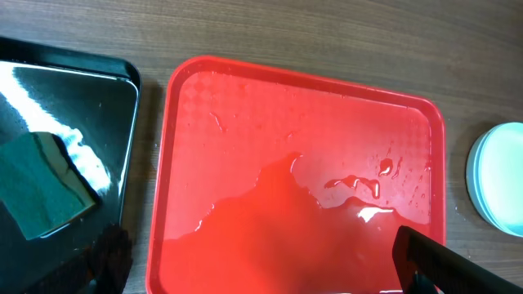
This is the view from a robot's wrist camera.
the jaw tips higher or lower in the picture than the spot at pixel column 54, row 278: higher
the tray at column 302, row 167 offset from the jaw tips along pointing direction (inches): 9
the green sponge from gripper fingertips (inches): 10
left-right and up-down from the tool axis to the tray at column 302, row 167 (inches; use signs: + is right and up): (+2, -4)
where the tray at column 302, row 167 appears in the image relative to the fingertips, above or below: above
